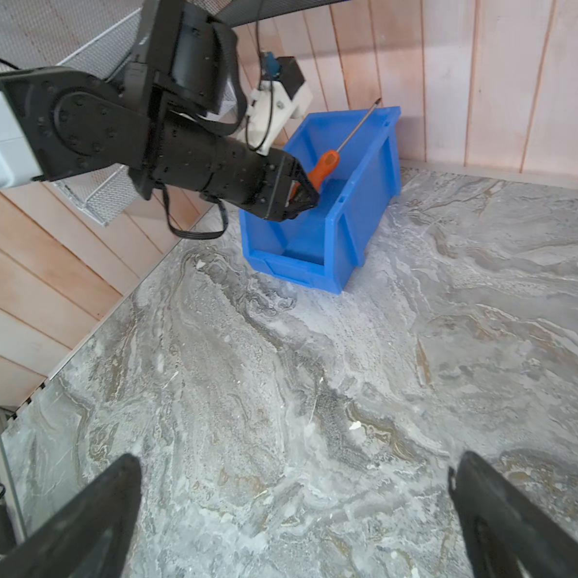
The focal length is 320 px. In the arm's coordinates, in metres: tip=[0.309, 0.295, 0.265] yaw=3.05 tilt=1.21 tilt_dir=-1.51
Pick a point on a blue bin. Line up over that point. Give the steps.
Blue bin: at (310, 249)
Going straight down, the gripper lands at: (401, 544)
Error right in the image ≈ -0.064 m
Error up in the image ≈ 0.347 m
Image right, in the arm's axes = (cos(yaw), sin(yaw)) = (cos(3.05), sin(3.05)) = (-0.996, 0.091)
Image up, in the arm's axes = (-sin(yaw), cos(yaw)) = (-0.091, -0.996)
Move = error right * image right + error up * image up = -0.064 * (-0.996, 0.091) + 0.347 * (-0.091, -0.996) = (0.032, -0.351) m
Goal = tip + move = (0.309, 0.295) + (0.032, -0.351) = (0.341, -0.056) m
Length of the move = sqrt(0.032^2 + (-0.351)^2) = 0.352 m
Lined up before moving (within 0.02 m)? 0.352 >= 0.02, so no
